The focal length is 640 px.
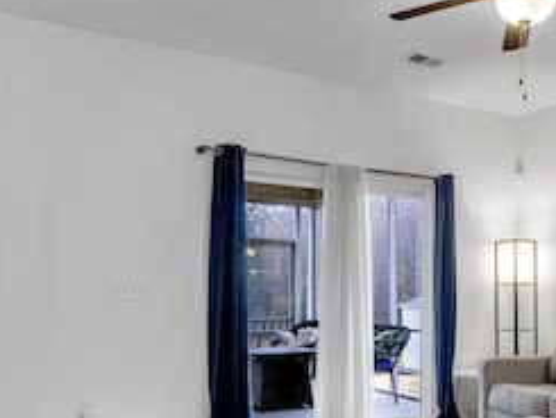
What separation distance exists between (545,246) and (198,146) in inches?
121

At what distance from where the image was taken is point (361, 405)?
477 cm

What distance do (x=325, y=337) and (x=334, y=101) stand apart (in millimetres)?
1860

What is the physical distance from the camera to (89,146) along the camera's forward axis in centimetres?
452

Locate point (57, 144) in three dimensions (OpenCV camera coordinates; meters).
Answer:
(-1.33, -0.37, 4.45)

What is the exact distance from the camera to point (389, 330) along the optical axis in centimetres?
555

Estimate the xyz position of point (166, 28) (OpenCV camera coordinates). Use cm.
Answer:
(-65, -111, 444)

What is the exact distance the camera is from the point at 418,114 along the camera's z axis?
5.51 metres

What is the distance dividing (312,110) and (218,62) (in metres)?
0.76

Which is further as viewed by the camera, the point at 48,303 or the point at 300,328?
the point at 300,328

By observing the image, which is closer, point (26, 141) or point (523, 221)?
point (26, 141)

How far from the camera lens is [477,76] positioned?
16.1 feet

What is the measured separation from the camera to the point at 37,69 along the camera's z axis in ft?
14.6

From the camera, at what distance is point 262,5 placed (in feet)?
13.1

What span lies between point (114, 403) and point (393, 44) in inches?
118

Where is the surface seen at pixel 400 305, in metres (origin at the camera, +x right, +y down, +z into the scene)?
(1.12, 0.88, 5.63)

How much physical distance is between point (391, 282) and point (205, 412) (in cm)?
201

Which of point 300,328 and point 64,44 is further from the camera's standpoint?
point 300,328

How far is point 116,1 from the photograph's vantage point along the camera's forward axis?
13.4 ft

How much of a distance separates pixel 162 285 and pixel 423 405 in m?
2.42

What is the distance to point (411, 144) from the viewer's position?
5453mm
